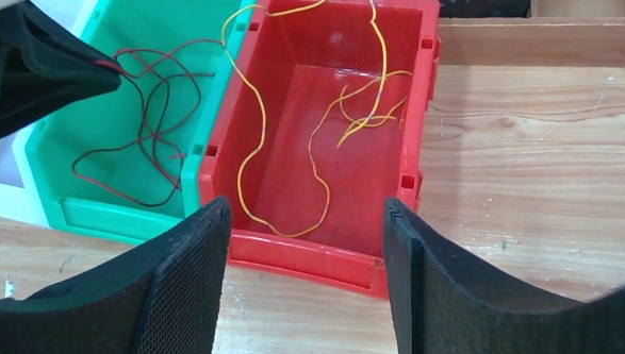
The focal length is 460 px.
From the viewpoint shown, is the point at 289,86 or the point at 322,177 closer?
the point at 322,177

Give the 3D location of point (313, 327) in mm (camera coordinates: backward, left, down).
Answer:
(-299, -1, 97)

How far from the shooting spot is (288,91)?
355mm

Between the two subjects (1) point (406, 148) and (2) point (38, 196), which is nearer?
(1) point (406, 148)

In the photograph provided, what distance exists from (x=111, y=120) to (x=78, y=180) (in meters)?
0.051

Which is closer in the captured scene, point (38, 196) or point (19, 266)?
point (38, 196)

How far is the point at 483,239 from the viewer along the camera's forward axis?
0.977 ft

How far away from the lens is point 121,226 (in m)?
0.305

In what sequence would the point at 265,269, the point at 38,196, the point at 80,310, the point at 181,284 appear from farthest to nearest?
the point at 38,196 > the point at 265,269 > the point at 181,284 > the point at 80,310

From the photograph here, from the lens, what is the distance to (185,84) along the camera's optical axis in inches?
14.99

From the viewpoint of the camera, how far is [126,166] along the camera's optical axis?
1.191 feet

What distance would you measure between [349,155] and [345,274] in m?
0.095

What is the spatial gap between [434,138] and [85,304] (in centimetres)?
29.1

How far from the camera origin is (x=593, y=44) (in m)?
0.301

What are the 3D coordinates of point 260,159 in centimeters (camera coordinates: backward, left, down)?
(-32.4, 3.6, -1.2)

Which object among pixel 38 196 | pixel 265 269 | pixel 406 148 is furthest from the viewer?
pixel 38 196

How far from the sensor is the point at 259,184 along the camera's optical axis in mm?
330

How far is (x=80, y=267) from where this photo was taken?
344mm

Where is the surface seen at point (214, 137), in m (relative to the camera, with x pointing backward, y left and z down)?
(-0.268, 0.057, -0.023)

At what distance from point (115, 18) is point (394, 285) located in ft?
0.991

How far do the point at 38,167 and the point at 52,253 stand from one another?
0.087m

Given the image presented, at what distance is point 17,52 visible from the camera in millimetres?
182

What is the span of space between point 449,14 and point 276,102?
0.446 feet
